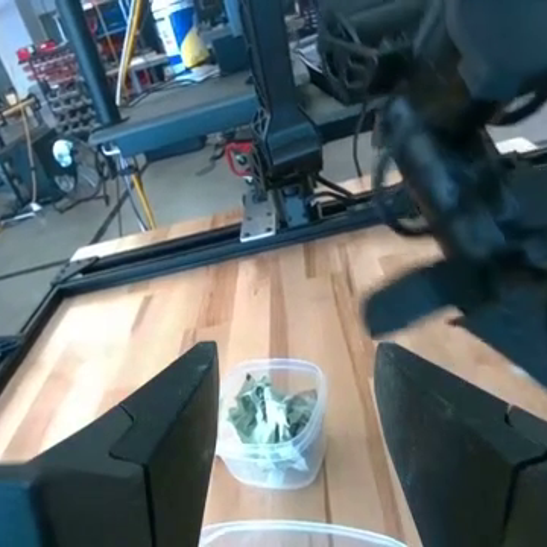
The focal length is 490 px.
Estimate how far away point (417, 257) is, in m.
0.55
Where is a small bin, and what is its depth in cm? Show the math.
Pixel: (277, 465)
Edges: (269, 488), (273, 360)
Apparent size = sqrt((273 - 269)^2 + (488 - 360)^2) = 128 px
True size: about 9.2 cm
Depth = focal length * true size / apparent size = 490 * 9.2 / 128 = 35.2 cm
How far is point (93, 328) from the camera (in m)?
0.62
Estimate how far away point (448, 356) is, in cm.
41.3
